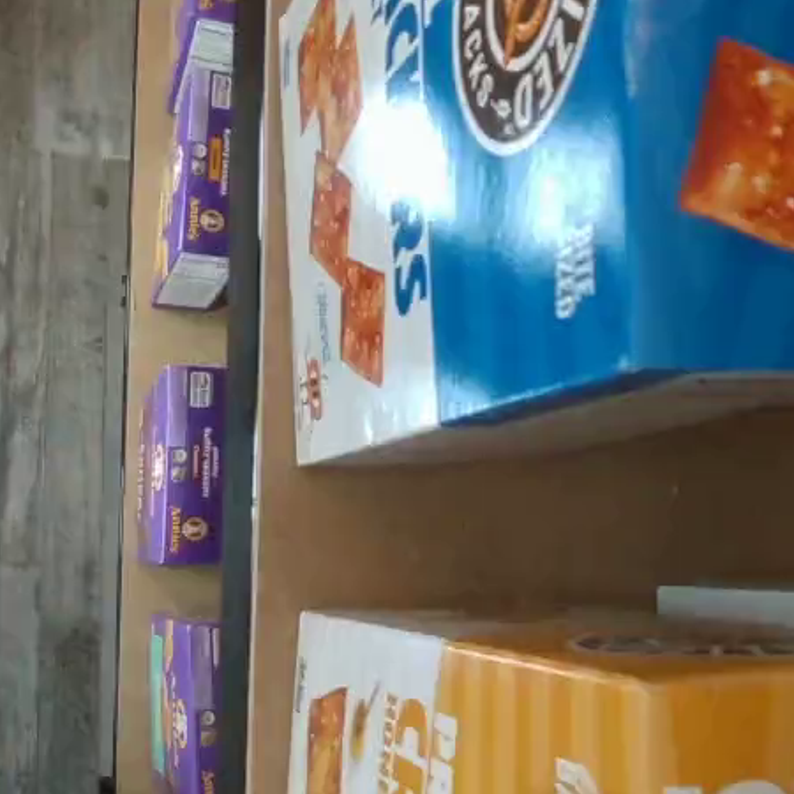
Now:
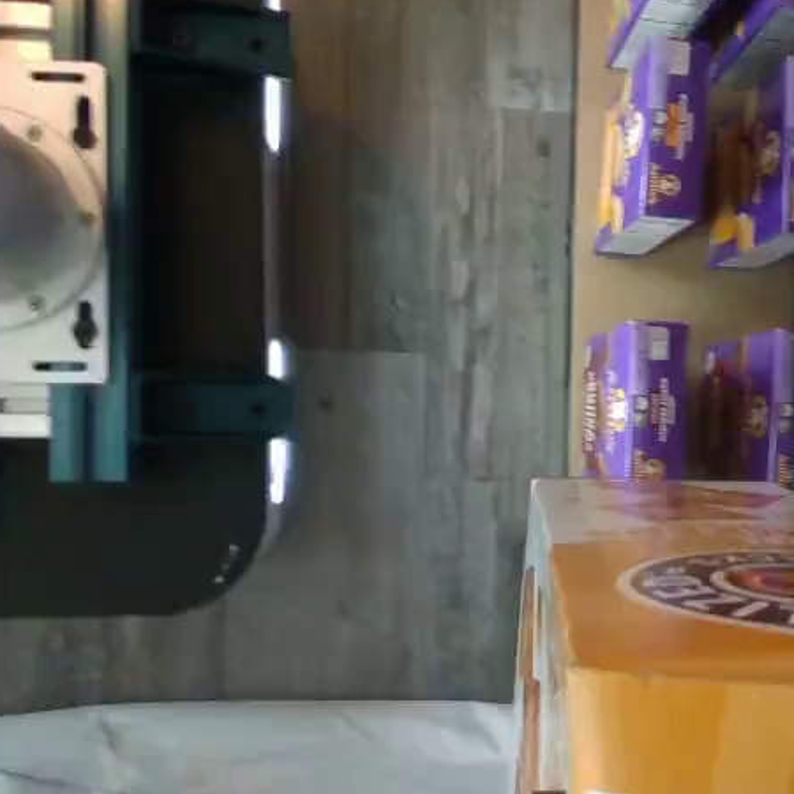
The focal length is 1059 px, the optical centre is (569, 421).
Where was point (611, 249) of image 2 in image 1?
[167, 300]
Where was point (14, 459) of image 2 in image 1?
out of view
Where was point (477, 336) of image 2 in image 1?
[16, 400]
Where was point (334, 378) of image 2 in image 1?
out of view
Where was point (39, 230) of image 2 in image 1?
out of view
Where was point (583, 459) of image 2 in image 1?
[135, 533]
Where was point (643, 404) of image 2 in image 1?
[181, 457]
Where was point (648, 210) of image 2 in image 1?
[186, 247]
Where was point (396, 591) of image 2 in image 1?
out of view
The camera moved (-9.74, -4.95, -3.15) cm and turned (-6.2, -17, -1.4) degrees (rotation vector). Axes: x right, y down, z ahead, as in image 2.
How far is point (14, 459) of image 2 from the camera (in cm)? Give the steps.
In image 1: out of view, so can't triangulate
Depth ≈ 69.4 cm
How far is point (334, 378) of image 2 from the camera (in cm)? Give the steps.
In image 1: out of view, so can't triangulate
Depth ≈ 105.0 cm
